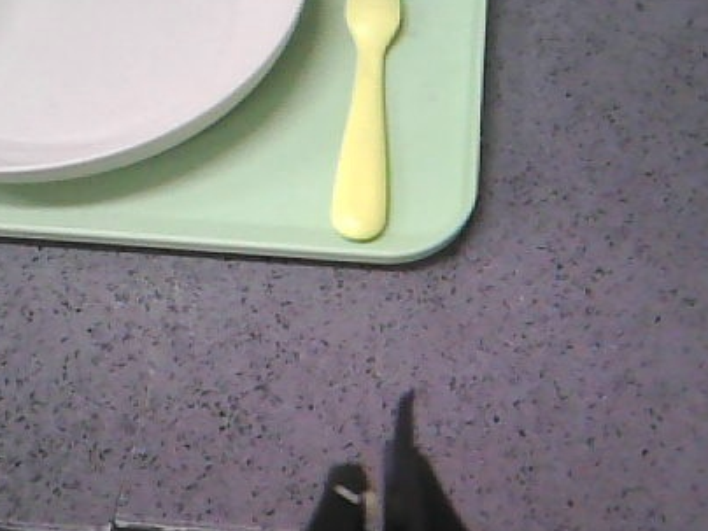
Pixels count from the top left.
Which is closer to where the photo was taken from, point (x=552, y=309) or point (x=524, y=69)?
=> Point (x=552, y=309) is closest.
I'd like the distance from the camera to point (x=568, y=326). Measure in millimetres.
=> I'd say 322mm.
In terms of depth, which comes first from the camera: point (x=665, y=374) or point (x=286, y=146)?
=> Point (x=665, y=374), it seems.
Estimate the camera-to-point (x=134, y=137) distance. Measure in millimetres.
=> It's 374mm away.
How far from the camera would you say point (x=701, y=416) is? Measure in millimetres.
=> Estimated at 301mm.
